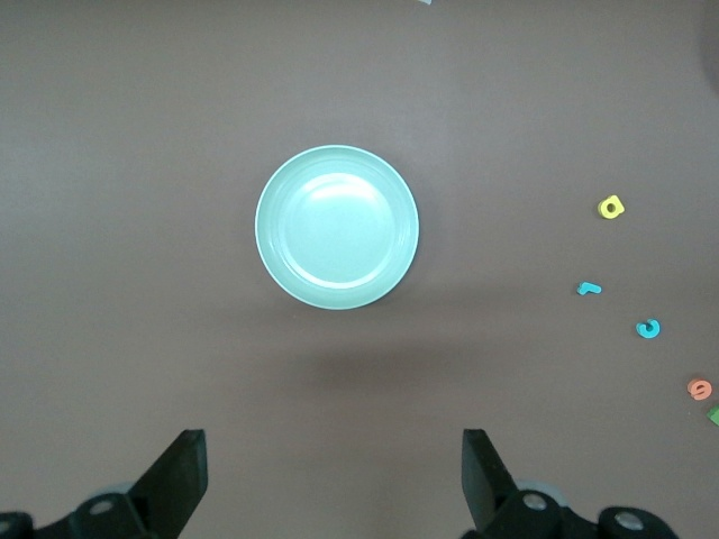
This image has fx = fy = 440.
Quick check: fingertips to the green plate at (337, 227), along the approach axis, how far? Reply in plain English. The green plate at (337, 227): 390 millimetres.
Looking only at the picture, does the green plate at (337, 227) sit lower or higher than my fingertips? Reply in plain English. The green plate at (337, 227) is higher in the picture.
